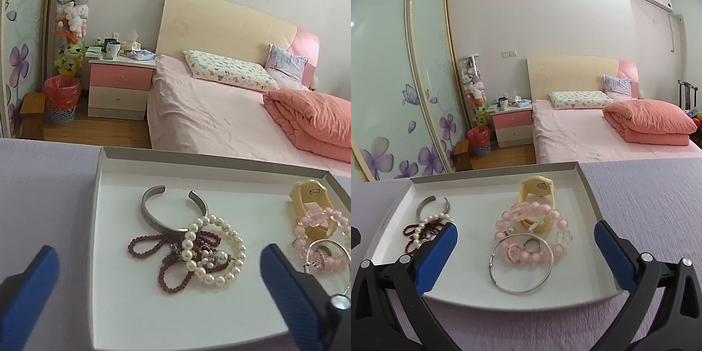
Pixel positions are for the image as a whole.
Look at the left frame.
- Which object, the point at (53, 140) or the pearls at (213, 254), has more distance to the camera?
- The point at (53, 140)
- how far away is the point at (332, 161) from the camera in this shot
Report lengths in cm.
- Approx. 122.0 cm
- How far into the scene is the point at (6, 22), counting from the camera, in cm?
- Approx. 99.6 cm
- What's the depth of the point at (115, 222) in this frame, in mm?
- Approx. 239 mm
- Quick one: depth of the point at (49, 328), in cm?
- Approx. 14.8 cm
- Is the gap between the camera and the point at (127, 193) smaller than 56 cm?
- Yes
